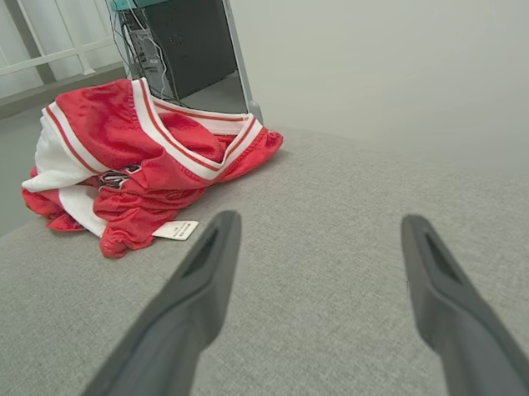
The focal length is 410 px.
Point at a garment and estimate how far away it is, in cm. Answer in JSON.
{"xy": [136, 158], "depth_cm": 34.8}
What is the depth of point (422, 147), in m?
0.787
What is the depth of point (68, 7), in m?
2.630
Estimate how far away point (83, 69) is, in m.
2.803
